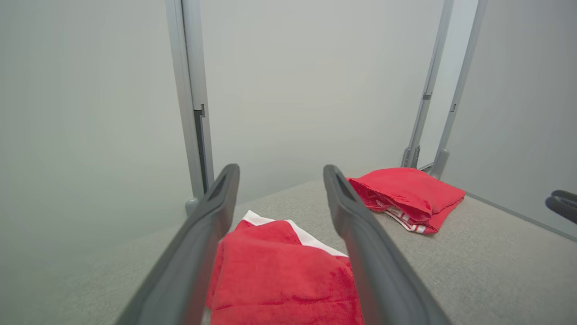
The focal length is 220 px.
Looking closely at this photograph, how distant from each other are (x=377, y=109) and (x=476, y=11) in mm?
646

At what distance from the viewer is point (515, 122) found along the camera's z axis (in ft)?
2.98

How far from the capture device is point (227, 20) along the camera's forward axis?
526mm

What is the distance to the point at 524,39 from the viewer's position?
83.5 cm

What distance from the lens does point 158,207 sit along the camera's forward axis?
58.5 centimetres

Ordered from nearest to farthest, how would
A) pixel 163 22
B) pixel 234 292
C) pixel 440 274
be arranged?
pixel 234 292 < pixel 440 274 < pixel 163 22

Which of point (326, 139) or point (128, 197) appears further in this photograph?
point (326, 139)

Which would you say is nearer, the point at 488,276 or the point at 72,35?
the point at 488,276

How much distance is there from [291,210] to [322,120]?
482 mm

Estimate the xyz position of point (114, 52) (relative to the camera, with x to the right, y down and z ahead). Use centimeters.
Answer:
(-34.9, -20.8, 43.1)

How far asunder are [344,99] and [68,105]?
2.509ft

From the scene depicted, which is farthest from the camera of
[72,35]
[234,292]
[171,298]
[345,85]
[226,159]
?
[345,85]

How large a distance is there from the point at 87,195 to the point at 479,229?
791 mm

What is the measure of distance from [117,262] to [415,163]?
1.35 m

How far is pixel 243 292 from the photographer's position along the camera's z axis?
167 mm

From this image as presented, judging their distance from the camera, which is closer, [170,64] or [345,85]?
[170,64]

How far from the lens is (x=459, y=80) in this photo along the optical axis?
3.557 feet

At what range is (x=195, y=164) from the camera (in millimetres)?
609

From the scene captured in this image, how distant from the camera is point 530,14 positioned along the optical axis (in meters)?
0.80

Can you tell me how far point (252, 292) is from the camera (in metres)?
0.17

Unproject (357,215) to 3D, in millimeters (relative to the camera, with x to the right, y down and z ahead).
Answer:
(24, 20, 76)

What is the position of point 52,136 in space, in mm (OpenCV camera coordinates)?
(-470, -38, 419)

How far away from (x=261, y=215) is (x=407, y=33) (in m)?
0.94
